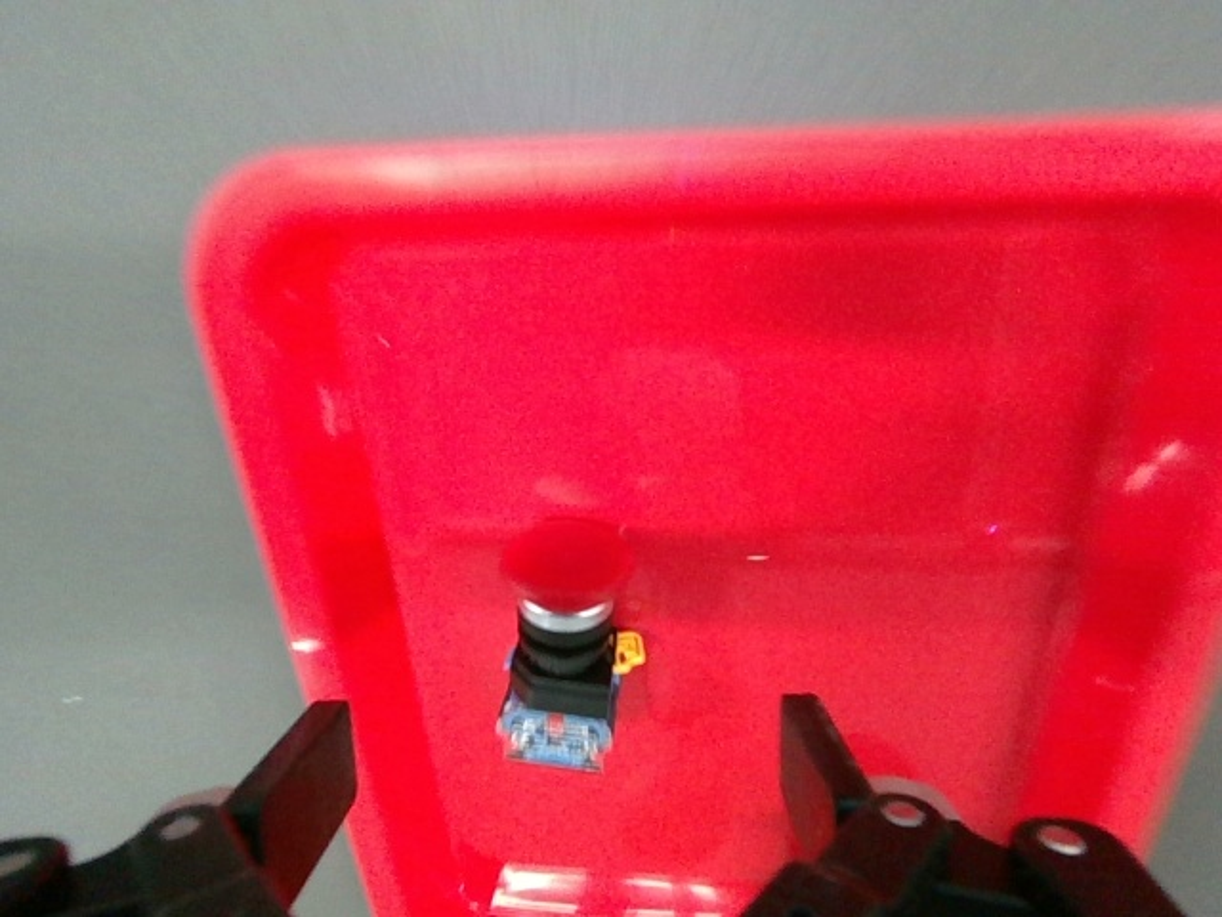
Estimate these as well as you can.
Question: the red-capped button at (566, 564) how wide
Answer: ~1.6 in

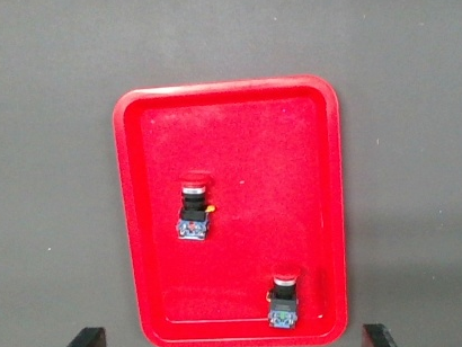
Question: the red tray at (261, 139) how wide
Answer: ~10.4 in

